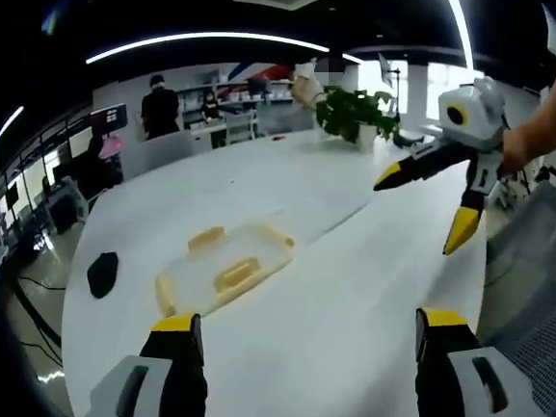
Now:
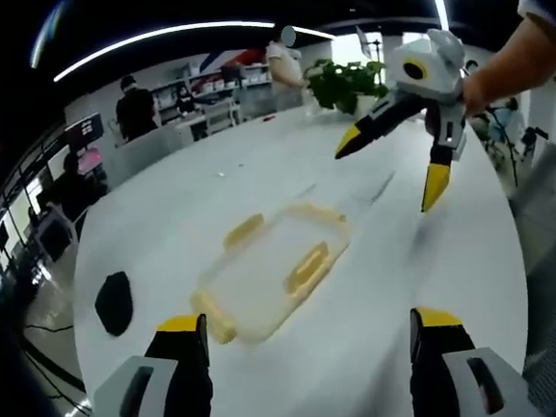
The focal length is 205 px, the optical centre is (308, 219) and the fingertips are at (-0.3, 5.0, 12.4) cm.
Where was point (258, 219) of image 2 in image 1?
[220, 230]
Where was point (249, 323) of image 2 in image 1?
[186, 307]
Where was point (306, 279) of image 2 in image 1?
[235, 284]
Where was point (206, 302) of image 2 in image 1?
[162, 286]
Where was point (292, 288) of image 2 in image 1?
[220, 288]
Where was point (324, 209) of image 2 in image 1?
[278, 231]
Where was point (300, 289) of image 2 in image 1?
[227, 291]
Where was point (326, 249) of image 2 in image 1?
[256, 264]
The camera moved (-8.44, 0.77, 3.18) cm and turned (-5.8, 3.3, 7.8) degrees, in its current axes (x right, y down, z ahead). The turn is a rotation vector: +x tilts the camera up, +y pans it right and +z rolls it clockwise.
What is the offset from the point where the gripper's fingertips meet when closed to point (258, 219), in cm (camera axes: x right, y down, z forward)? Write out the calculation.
Same point in image 1: (220, 230)
Lens distortion: too large to triangulate
Depth by eye: about 24.5 cm
Right of the camera: about -6.1 cm
Down from the camera: about -0.1 cm
From the fingertips = (right, down, depth) - fingertips = (-6.1, -0.1, 24.5) - (-0.3, 5.0, 12.4) = (-5.8, -5.1, 12.1) cm
Between the fingers? no
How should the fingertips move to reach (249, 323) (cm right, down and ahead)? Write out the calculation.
Same point in image 1: (186, 307)
Lens distortion: too large to triangulate
Depth by eye: about 16.8 cm
Right of the camera: about -5.5 cm
Down from the camera: about 9.6 cm
From the fingertips = (right, down, depth) - fingertips = (-5.5, 9.6, 16.8) - (-0.3, 5.0, 12.4) = (-5.2, 4.6, 4.4) cm
Between the fingers? no
